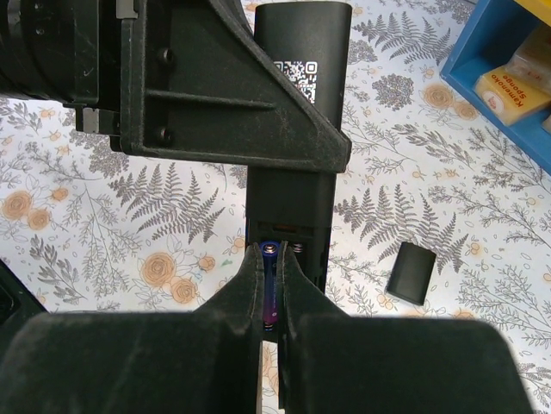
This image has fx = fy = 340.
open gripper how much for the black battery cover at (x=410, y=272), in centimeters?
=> Maybe 4.0 cm.
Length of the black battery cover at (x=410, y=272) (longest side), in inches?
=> 2.5 in, roughly.
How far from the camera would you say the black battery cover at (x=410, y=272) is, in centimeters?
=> Maybe 36.6 cm.
